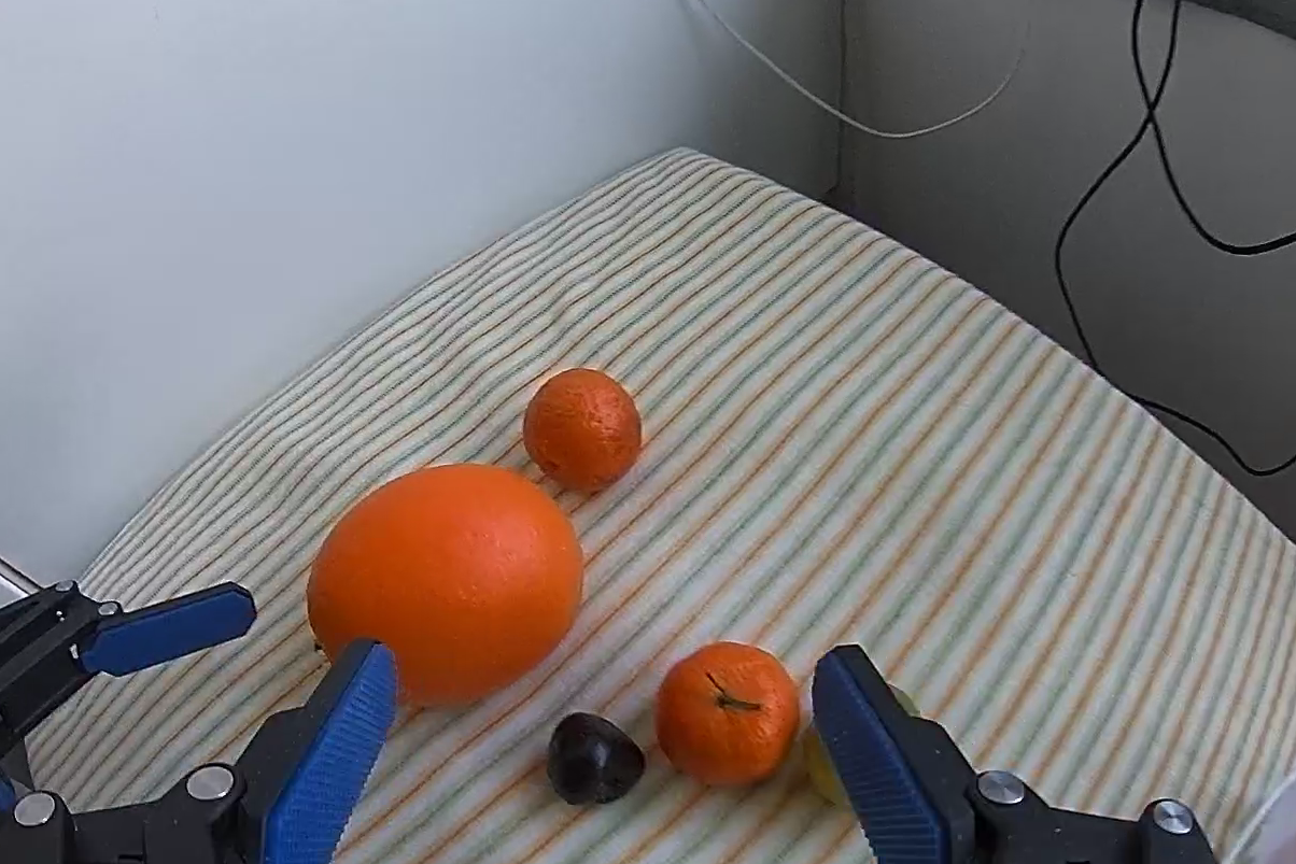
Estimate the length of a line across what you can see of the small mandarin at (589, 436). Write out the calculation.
Actual size ≈ 3.8 cm
Opposite edges: (539, 387), (626, 473)
Apparent size = √((626 − 539)² + (473 − 387)²) = 122 px
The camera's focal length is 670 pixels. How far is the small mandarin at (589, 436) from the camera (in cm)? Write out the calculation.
Distance from the camera = focal length × actual size ÷ apparent size = 670 × 3.8 ÷ 122 = 20.9 cm
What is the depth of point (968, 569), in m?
0.179
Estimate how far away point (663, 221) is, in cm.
29.7
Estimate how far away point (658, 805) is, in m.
0.160
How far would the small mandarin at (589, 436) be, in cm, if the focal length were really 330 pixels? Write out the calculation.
Distance from the camera = focal length × actual size ÷ apparent size = 330 × 3.8 ÷ 122 = 10.3 cm
